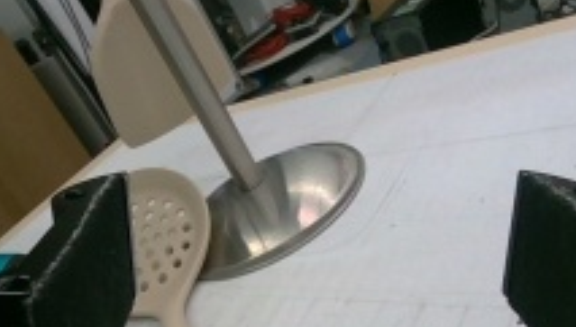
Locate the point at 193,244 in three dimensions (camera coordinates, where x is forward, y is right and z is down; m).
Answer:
(0.368, -0.060, 0.051)

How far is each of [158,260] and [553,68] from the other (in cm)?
27.9

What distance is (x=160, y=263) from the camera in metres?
0.371

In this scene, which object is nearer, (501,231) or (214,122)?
(501,231)

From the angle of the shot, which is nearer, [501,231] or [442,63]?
[501,231]

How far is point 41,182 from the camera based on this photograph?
214.5 cm

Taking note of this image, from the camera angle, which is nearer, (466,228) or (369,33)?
(466,228)

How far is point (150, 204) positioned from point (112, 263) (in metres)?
0.315

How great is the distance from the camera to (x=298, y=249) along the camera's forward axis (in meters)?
0.335

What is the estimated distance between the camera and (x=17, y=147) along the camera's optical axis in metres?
2.090

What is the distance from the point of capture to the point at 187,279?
1.127 ft

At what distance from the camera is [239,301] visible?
0.319m

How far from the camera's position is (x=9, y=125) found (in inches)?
81.93

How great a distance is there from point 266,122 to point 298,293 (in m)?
0.278

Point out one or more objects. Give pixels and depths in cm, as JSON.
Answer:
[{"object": "beige slotted spoon", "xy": [169, 241], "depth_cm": 37.7}]

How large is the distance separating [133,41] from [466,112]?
219 millimetres

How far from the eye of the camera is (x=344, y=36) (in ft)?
10.402

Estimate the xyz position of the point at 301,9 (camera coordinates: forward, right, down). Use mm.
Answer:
(3193, 66, -823)
